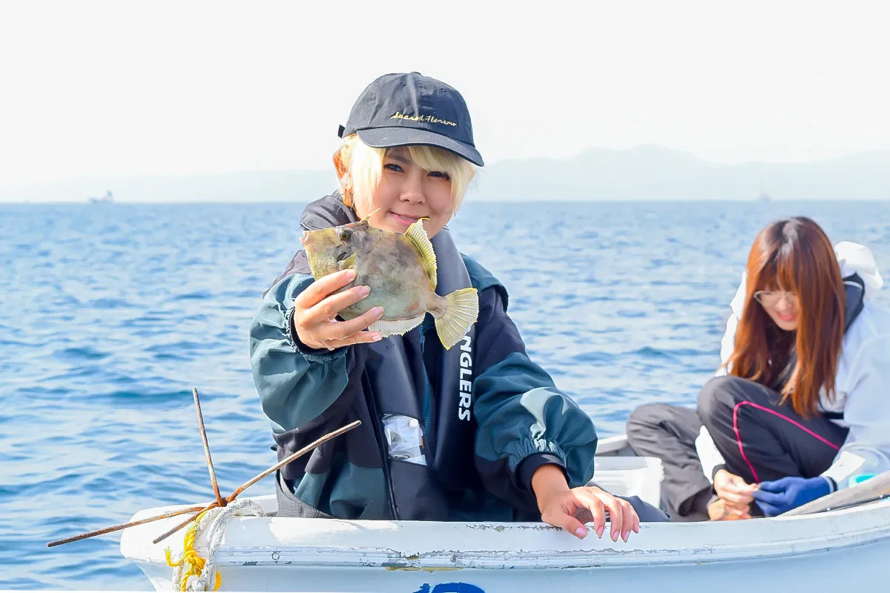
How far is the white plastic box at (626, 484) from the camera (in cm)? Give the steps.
Edges: (590, 480), (661, 480)
Actual span ≈ 35.3 cm
Apparent span = 661 − 590 = 71 px
Focal length ≈ 930 px
Depth = focal length × actual span ÷ apparent span = 930 × 35.3 ÷ 71 = 462.4 cm
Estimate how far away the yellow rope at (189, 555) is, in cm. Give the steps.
Edges: (203, 510), (216, 590)
Actual span ≈ 21.7 cm
Apparent span = √((216 − 203)² + (590 − 510)²) = 81 px
Depth = focal length × actual span ÷ apparent span = 930 × 21.7 ÷ 81 = 249.1 cm
